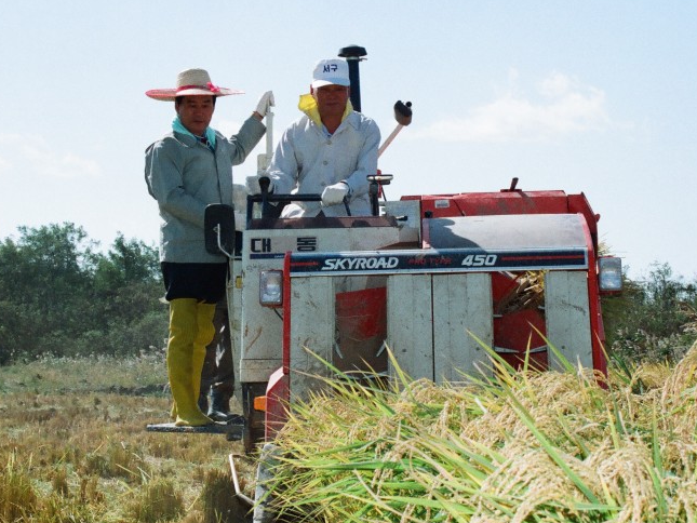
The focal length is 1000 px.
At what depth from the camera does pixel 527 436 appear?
9.45ft

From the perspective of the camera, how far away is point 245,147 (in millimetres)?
7143

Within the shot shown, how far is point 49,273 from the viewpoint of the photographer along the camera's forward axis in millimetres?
36865

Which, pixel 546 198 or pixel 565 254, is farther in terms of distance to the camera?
pixel 546 198

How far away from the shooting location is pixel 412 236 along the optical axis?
5651 millimetres

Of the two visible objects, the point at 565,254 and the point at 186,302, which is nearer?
the point at 565,254

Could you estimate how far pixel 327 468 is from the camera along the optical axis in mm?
3427

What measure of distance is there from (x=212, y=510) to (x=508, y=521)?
10.5ft

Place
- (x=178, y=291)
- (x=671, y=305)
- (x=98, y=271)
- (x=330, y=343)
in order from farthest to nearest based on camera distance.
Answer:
(x=98, y=271) > (x=671, y=305) > (x=178, y=291) > (x=330, y=343)

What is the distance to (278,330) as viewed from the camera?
5.34 m

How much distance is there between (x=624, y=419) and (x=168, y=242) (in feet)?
13.1

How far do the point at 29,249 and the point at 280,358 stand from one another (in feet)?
112

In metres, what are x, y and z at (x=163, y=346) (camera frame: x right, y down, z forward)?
(-4.63, 2.13, 25.47)

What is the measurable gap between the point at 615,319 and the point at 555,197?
1.15 metres

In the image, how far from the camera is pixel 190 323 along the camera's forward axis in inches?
254

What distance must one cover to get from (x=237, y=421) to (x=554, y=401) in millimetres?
3487

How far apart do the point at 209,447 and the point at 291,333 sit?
130 inches

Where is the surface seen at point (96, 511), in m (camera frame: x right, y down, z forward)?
(-1.38, 1.37, 5.61)

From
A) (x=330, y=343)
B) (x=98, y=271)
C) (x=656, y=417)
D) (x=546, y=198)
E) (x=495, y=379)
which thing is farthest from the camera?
(x=98, y=271)

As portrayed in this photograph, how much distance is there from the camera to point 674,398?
315 cm

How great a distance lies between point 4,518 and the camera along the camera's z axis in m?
5.31

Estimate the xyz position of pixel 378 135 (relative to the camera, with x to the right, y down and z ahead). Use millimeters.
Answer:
(203, -843, 6646)

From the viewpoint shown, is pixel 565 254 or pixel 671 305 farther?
pixel 671 305
